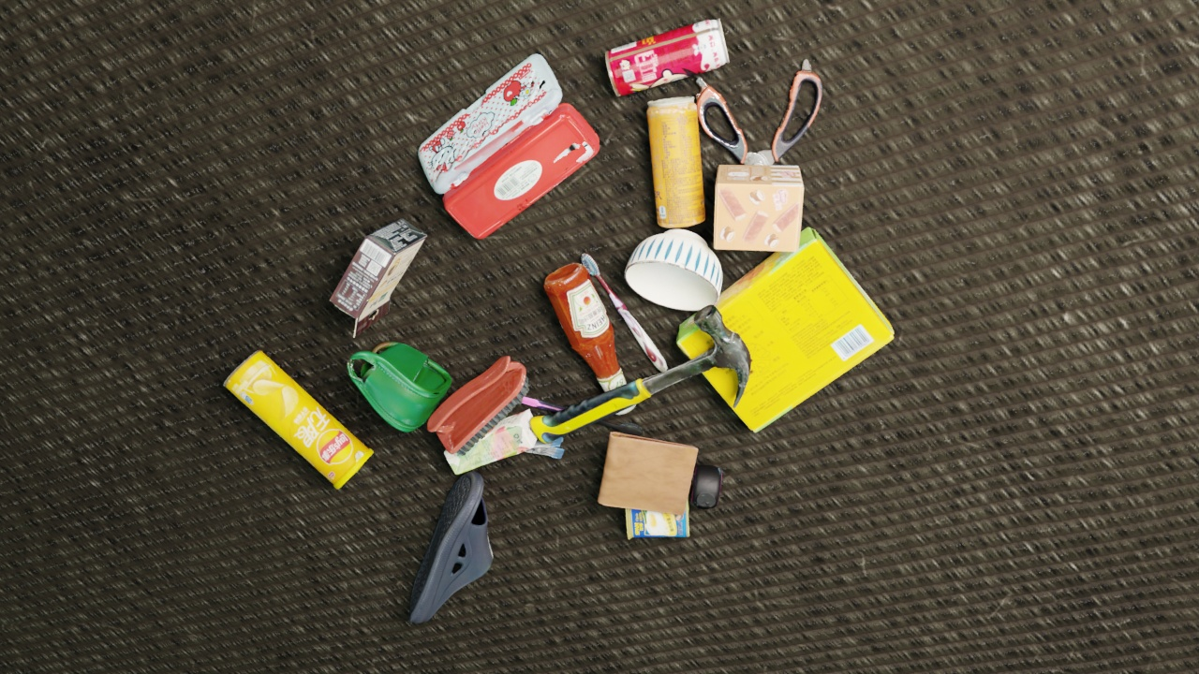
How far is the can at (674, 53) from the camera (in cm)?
97.2
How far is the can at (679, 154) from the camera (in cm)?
100.6
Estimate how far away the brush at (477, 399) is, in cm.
112.4
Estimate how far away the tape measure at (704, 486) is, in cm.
113.9
